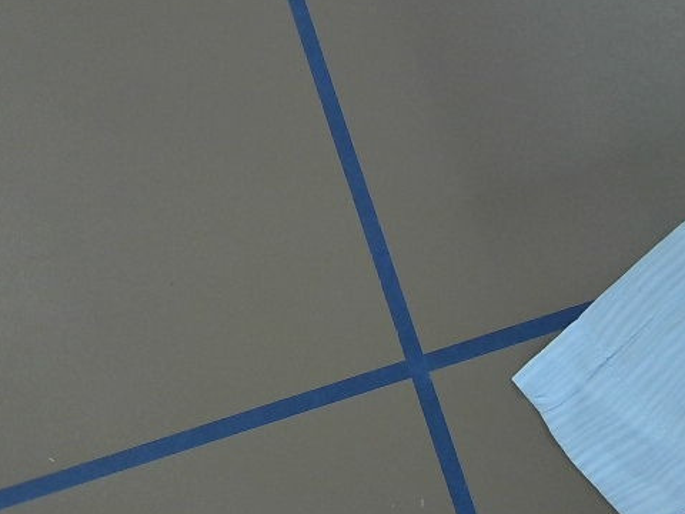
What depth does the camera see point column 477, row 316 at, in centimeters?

about 35.7 centimeters

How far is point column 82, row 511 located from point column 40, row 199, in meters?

about 0.176 meters

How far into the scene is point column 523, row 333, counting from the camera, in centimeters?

about 35.4 centimeters

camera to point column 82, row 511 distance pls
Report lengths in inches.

about 13.5 inches

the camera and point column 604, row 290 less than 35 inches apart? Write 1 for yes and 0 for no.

1

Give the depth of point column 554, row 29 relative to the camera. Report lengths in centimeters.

about 39.5 centimeters

